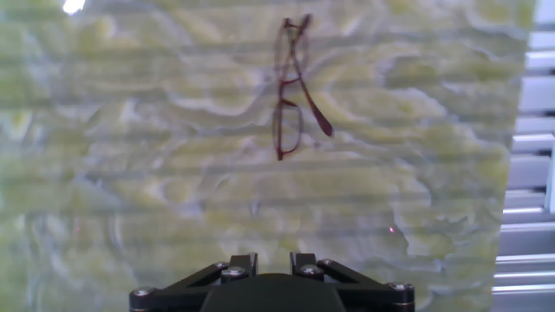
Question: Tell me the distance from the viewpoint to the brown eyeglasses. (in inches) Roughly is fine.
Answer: 15

